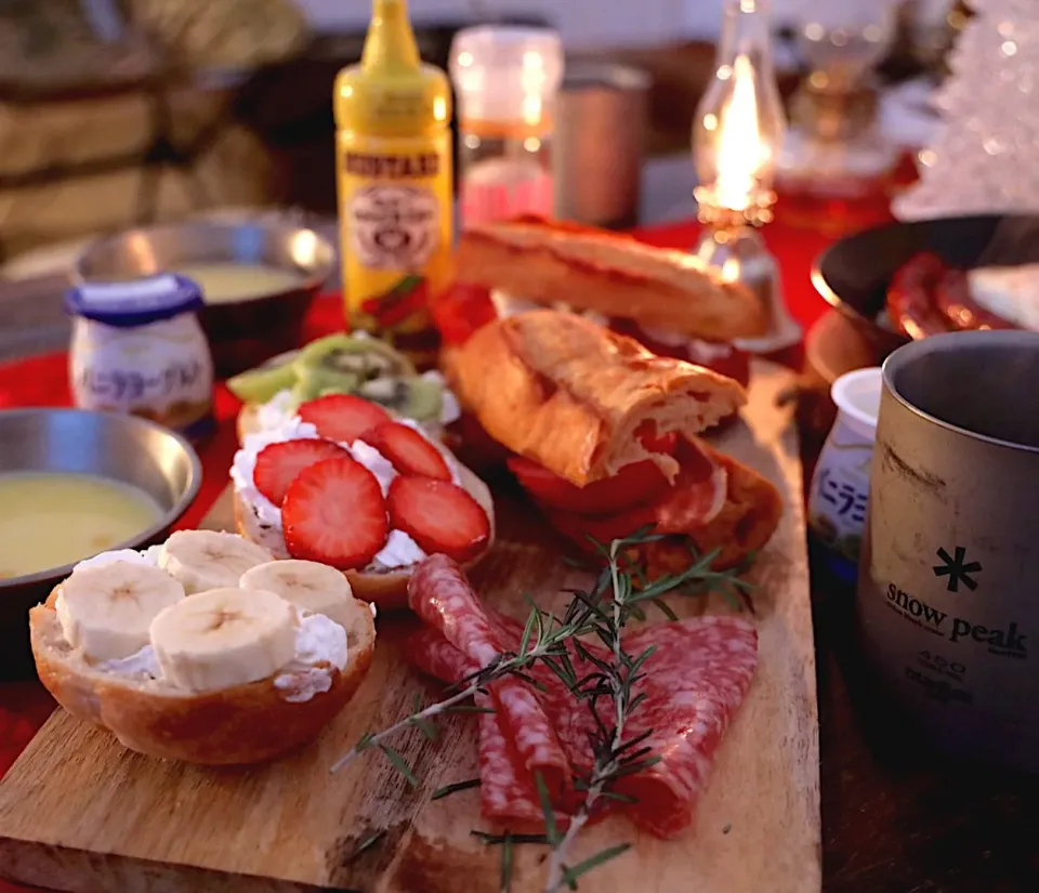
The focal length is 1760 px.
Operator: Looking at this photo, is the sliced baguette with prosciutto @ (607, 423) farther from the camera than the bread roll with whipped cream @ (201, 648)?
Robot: yes
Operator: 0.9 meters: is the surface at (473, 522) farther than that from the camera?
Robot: no
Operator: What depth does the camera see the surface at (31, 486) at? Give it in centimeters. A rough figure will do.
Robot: 54 centimeters.
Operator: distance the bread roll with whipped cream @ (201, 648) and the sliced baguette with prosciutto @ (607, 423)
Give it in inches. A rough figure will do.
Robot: I get 6 inches.
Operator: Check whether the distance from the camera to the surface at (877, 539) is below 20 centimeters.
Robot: no
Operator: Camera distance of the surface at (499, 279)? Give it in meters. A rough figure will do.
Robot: Somewhere near 0.64 meters.
